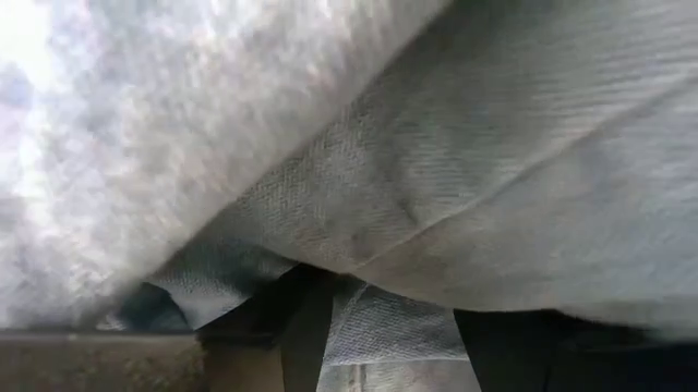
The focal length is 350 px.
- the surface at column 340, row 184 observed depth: 3 inches
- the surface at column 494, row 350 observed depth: 3 inches
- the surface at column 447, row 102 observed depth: 2 inches
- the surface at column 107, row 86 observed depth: 2 inches
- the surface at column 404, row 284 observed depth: 3 inches
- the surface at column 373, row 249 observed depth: 3 inches
